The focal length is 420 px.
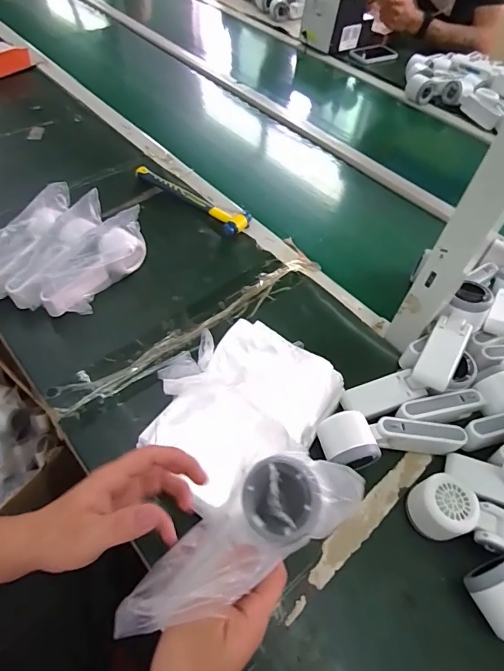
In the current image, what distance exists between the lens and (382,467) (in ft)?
1.653

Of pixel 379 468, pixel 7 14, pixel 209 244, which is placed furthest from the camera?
pixel 7 14

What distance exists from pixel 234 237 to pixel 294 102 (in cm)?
135.5

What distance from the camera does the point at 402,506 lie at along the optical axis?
1.573ft

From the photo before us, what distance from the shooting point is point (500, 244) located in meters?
0.684

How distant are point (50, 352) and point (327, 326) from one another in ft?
1.236

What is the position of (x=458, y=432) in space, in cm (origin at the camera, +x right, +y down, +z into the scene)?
(23.6, 11.1, 49.4)

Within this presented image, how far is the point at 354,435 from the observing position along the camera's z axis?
1.518 feet

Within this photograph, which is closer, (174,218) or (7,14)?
(174,218)

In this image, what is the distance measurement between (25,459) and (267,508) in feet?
2.473

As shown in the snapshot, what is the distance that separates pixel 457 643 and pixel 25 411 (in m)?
0.850

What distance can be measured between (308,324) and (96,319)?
0.301 meters

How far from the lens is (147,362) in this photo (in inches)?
21.99

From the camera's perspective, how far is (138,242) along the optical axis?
627 millimetres

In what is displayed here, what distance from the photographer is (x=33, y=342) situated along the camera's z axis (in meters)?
0.566

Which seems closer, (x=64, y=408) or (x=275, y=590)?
(x=275, y=590)

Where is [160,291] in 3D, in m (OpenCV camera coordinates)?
(-0.140, -0.068, 0.641)

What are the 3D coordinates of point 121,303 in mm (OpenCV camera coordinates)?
(-193, -48, 618)

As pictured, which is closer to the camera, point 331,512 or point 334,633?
point 331,512

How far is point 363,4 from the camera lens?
1178 millimetres

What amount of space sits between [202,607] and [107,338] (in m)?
0.379

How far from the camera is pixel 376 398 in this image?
528 millimetres

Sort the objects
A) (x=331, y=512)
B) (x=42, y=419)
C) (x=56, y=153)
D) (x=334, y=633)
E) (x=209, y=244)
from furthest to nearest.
1. (x=42, y=419)
2. (x=56, y=153)
3. (x=209, y=244)
4. (x=334, y=633)
5. (x=331, y=512)
